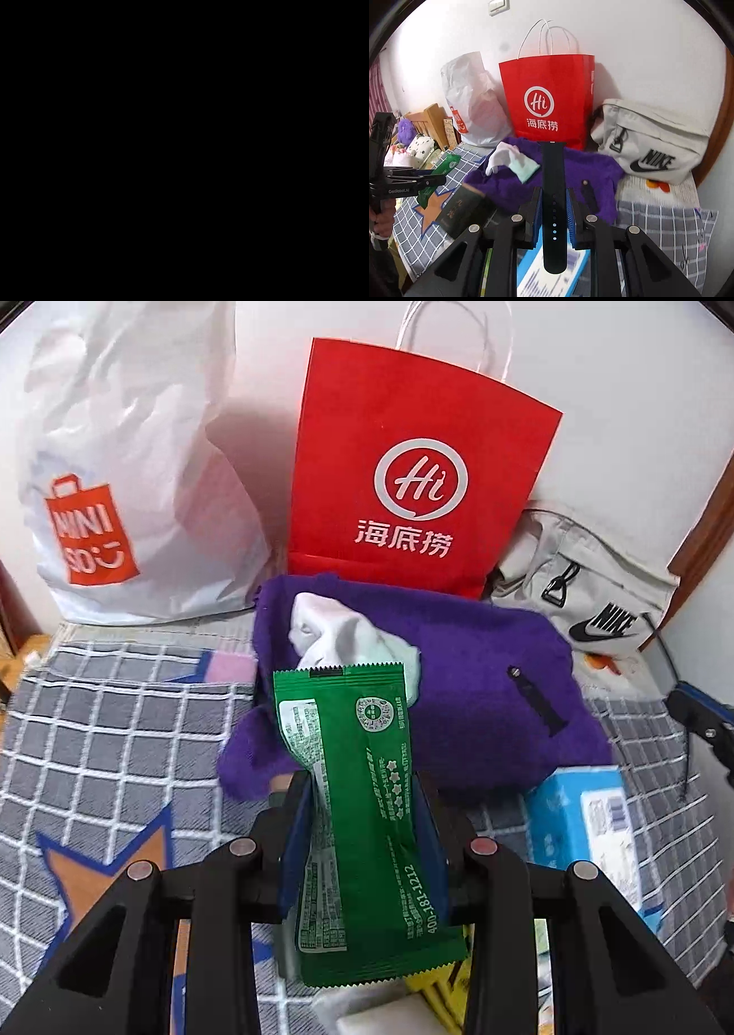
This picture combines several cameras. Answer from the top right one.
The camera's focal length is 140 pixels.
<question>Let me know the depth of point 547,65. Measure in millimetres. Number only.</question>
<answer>267</answer>
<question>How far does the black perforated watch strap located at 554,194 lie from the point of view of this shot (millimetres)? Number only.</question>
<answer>114</answer>
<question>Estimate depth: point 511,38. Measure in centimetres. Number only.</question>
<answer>33.2</answer>
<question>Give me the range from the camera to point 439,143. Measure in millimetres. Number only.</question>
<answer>785</answer>
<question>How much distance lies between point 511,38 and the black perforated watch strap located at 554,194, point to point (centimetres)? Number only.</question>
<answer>49.7</answer>
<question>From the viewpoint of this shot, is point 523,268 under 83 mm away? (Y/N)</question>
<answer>N</answer>
